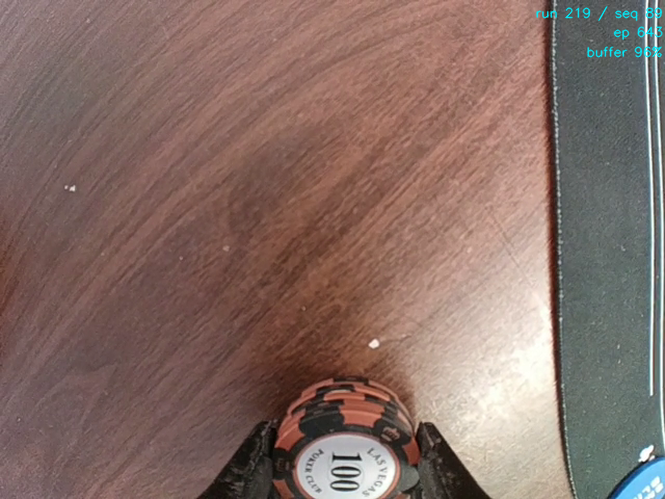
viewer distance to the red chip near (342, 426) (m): 0.08
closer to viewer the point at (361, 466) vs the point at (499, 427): point at (361, 466)
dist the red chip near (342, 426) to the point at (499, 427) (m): 0.06
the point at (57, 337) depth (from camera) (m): 0.10
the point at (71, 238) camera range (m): 0.09
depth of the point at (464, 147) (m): 0.09
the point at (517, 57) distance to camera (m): 0.09
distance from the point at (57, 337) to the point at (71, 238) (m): 0.04
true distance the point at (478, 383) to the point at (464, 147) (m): 0.07
